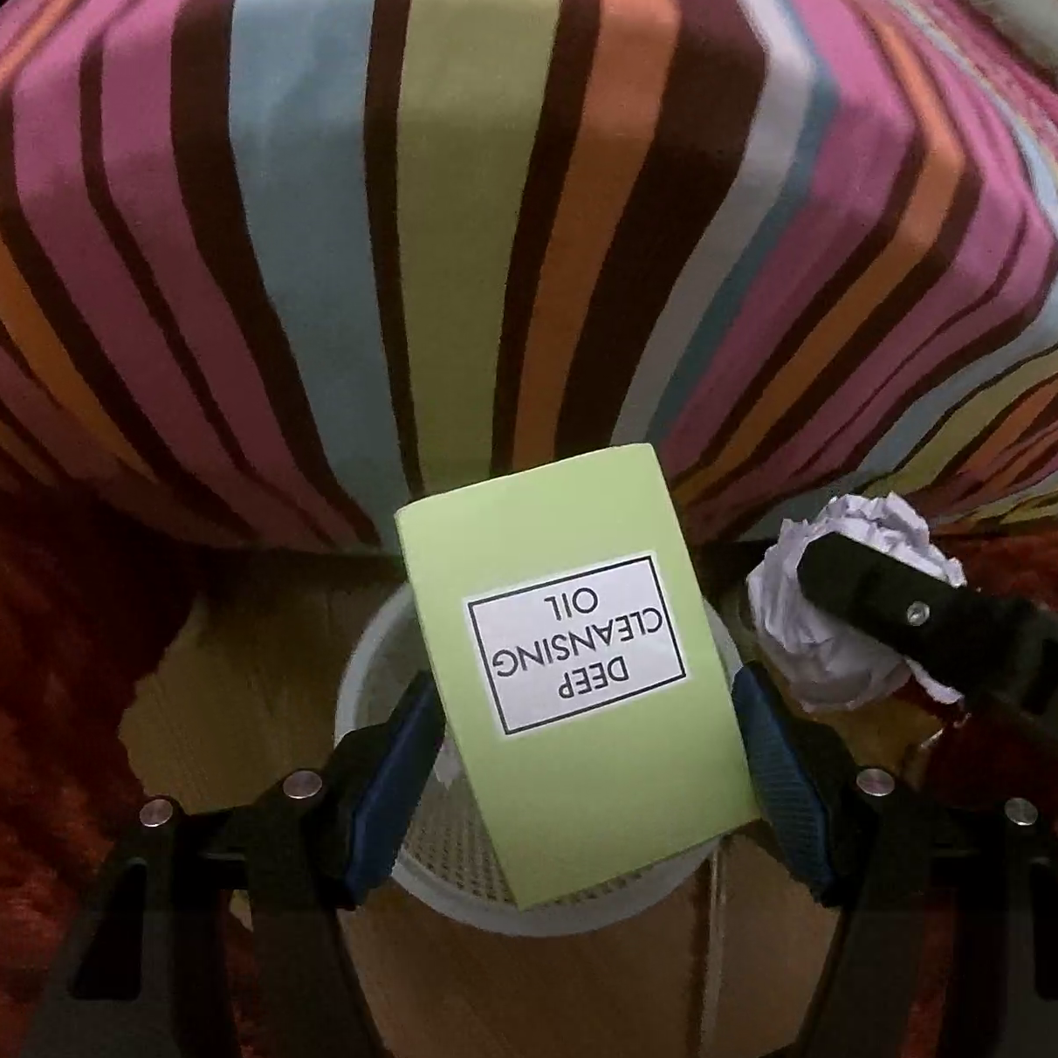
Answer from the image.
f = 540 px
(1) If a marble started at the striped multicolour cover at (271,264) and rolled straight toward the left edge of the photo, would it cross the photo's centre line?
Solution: no
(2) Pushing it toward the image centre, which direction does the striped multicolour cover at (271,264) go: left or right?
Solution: right
